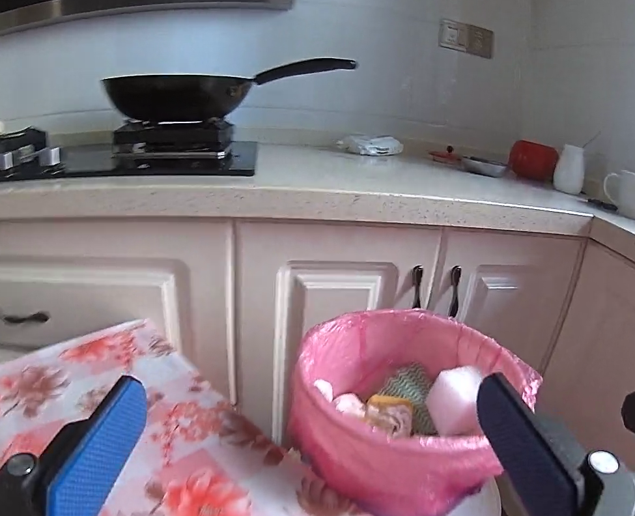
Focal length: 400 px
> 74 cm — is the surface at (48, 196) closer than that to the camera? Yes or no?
Yes
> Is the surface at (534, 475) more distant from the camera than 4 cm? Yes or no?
Yes
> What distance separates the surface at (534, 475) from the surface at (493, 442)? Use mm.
Around 22 mm.
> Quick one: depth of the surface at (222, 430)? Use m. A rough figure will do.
Its depth is about 0.37 m.
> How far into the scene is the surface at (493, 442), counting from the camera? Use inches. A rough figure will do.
About 4 in from the camera.
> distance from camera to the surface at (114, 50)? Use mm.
The camera is 872 mm from the surface at (114, 50).
